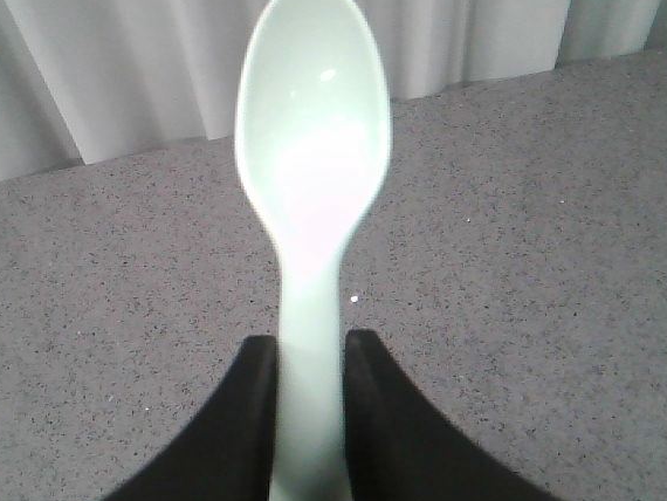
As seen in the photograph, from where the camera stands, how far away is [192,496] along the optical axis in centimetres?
6.5

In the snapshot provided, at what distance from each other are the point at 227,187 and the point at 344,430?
1.669ft

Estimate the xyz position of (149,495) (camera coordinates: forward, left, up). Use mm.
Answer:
(66, 21, -28)

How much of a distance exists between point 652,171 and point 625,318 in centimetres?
18.3

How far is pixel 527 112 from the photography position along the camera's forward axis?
642 millimetres

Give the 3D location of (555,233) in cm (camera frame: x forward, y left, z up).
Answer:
(53.1, -20.0, 1.6)

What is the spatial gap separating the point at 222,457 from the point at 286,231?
0.06 metres

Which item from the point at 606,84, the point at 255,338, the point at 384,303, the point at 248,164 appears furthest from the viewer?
the point at 606,84

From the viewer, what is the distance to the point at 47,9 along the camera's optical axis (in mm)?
524

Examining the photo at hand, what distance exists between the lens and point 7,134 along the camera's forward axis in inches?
24.27

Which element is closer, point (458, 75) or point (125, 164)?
point (125, 164)

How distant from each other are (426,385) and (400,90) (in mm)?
382

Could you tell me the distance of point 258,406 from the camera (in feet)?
0.29

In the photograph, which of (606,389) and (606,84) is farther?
(606,84)

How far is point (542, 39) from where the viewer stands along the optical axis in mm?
662

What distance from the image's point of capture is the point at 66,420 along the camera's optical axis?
1.458ft

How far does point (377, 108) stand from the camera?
0.512 ft

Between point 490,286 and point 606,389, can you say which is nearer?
point 606,389

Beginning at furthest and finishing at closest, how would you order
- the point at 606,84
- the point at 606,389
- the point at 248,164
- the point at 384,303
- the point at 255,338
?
the point at 606,84
the point at 384,303
the point at 606,389
the point at 248,164
the point at 255,338

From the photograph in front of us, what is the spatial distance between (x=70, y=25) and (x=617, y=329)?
0.56m

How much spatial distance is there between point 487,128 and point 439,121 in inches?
2.04

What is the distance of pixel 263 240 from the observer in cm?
54.8

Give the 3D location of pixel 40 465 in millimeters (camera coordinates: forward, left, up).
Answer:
(424, 216, -158)
